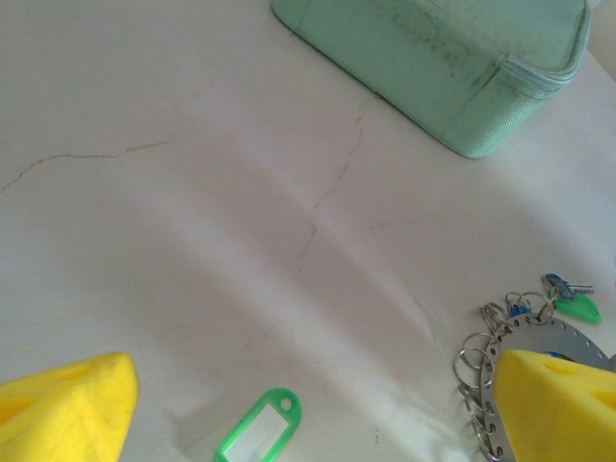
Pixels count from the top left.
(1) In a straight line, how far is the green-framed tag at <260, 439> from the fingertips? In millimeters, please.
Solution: Something like 103 millimeters.
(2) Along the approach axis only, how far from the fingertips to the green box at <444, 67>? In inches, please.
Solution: The green box at <444, 67>: 9.6 inches.
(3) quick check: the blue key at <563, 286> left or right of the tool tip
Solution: Going by the photo, right.
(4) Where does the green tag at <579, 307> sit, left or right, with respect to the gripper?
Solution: I'm going with right.
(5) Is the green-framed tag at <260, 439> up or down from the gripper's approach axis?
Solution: You'd move down.
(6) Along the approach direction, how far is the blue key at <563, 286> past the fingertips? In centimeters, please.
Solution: 17.4 centimeters more.
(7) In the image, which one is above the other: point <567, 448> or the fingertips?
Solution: The fingertips appear above point <567, 448> in the image.
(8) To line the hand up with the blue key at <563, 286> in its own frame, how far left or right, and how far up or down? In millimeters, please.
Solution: The alignment correction needed for the blue key at <563, 286> in the gripper frame is 194 millimeters to the right and 92 millimeters down.
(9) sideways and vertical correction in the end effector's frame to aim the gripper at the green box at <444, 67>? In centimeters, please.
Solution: In gripper coordinates, pointing the fingers straight at the green box at <444, 67> calls for a shift of 10.0 centimeters to the right and 6.0 centimeters up.
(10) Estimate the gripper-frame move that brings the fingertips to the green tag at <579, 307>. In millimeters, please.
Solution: You'd move 204 millimeters to the right, 104 millimeters down and 164 millimeters forward.
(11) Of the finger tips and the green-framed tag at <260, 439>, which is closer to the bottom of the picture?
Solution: The green-framed tag at <260, 439> is nearer the bottom of the picture than the finger tips.
